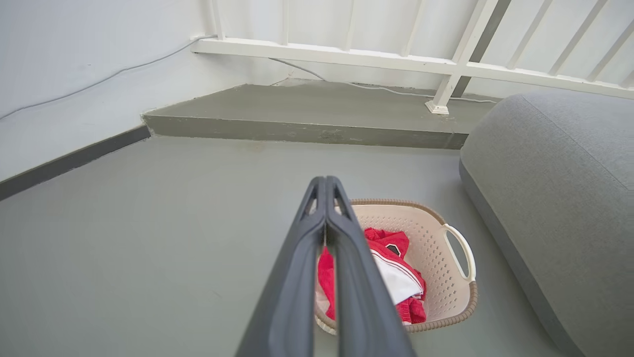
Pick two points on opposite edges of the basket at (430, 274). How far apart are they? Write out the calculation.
Actual size ≈ 23.0 cm
Opposite edges: (399, 200), (452, 324)
Apparent size = √((452 - 399)² + (324 - 200)²) = 135 px
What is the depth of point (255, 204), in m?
0.632
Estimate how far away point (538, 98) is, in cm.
50.9
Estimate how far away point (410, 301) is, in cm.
43.0
